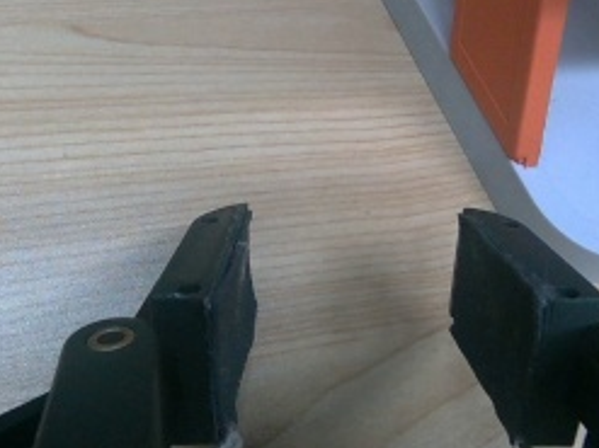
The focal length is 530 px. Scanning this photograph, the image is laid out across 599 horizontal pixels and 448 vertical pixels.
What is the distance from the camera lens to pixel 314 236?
121 mm

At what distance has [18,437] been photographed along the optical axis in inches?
2.42

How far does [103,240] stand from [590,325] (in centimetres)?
9.1

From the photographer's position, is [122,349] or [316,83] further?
[316,83]

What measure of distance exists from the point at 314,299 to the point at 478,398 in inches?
1.60

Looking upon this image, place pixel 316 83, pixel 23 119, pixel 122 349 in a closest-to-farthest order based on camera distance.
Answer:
pixel 122 349 → pixel 23 119 → pixel 316 83

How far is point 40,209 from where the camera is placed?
11.1 cm

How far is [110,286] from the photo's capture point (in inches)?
4.18

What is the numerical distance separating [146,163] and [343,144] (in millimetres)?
49

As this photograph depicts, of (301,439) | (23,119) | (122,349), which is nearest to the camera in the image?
(122,349)

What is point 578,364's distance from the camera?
72 millimetres

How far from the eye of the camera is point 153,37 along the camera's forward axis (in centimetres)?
14.2

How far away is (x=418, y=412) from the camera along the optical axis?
0.11 meters

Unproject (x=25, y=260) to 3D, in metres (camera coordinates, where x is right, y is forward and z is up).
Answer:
(-0.055, 0.105, -0.007)

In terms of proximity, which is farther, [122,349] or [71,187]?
[71,187]

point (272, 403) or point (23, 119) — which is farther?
point (23, 119)

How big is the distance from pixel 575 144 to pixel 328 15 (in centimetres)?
8.0

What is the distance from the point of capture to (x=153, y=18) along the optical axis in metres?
0.14

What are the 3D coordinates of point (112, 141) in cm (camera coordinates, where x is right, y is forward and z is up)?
(-4.3, 12.3, 1.9)

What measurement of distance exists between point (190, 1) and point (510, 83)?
0.09m

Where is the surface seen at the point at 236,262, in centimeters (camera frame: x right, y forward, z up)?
(-1.0, 8.1, -0.6)

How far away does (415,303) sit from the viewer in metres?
0.12

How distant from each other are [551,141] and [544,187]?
0.02 meters
